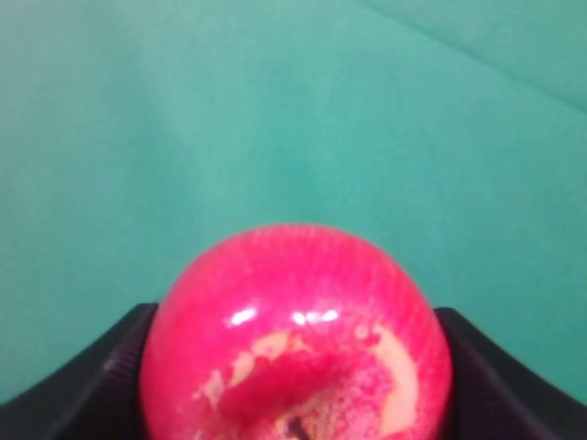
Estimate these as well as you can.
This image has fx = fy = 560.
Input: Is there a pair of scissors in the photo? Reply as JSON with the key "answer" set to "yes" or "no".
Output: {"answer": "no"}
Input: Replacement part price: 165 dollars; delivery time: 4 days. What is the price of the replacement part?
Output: 165 dollars
Input: Using depth, how far is the point at (295, 339) from the green table at (275, 110)? Answer in a sentence.
Output: A straight line from the point at (295, 339) to the green table at (275, 110) would be 120 mm long.
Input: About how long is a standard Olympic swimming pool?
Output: 50 meters
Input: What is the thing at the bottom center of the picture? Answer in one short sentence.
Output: It is a shiny, rounded object whose exact identity isn't clear.
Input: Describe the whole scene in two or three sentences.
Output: A glossy, rounded, pinkish-red object sits at the bottom of the view, with dark gripper parts on either side of it. Behind it is a plain green surface with a faint line or seam near the upper right.
